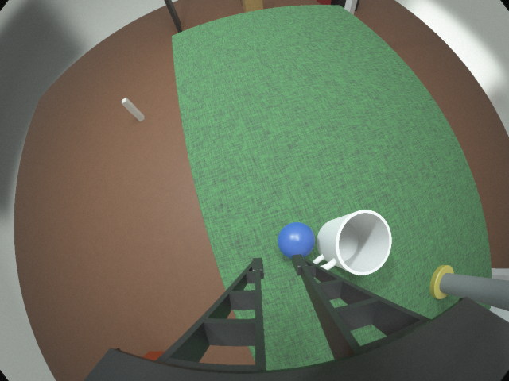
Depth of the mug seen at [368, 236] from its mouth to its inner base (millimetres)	114
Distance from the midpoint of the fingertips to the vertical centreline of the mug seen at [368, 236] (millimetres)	131
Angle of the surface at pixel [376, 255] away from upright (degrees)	0
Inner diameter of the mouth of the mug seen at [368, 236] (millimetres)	86
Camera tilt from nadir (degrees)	14
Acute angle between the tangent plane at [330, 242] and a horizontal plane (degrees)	89
